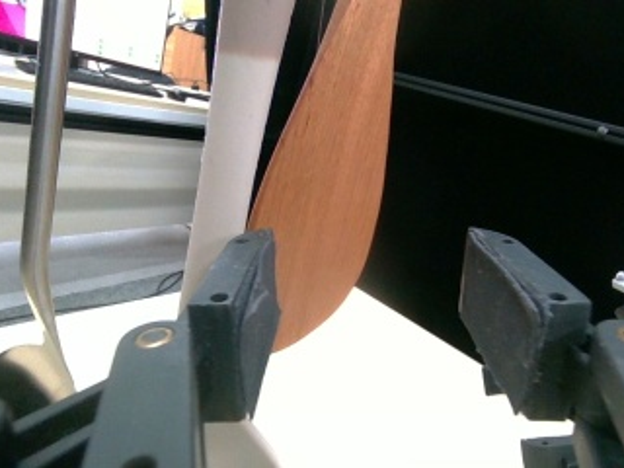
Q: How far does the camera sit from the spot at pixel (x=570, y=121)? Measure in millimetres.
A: 1014
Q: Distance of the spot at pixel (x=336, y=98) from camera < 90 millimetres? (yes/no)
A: no
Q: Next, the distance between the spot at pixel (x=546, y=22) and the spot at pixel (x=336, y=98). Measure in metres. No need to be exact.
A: 1.18
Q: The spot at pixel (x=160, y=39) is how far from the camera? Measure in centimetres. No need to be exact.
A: 163
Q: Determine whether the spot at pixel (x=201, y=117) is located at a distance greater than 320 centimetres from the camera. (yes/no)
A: no
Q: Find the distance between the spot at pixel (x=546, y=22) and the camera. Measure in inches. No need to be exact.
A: 41
